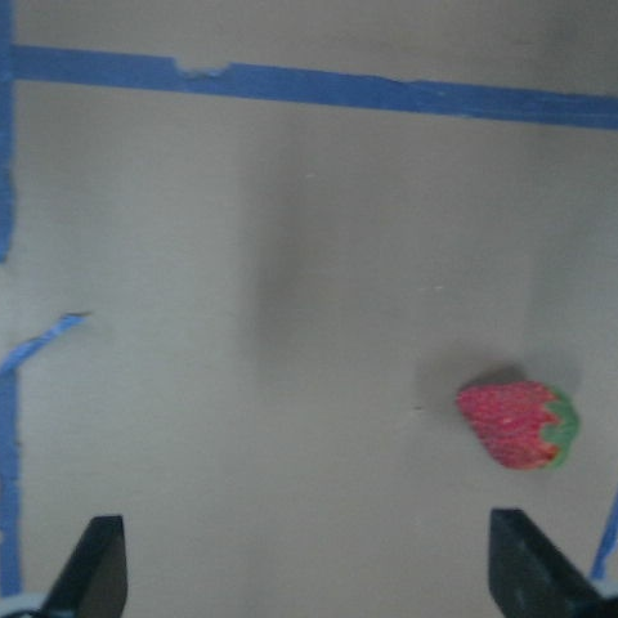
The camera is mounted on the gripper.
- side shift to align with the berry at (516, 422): 2.9 in right
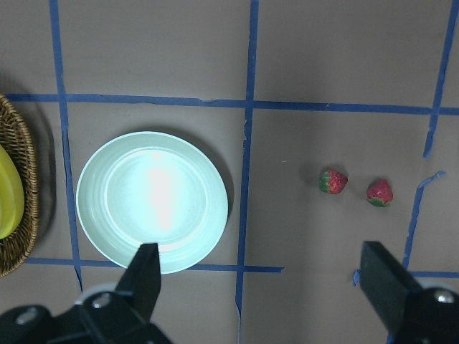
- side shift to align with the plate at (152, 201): 5.1 in left
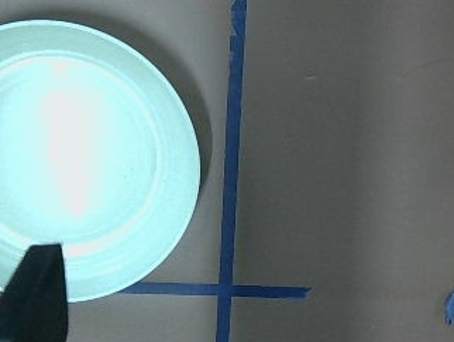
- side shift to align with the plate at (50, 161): 5.2 in left
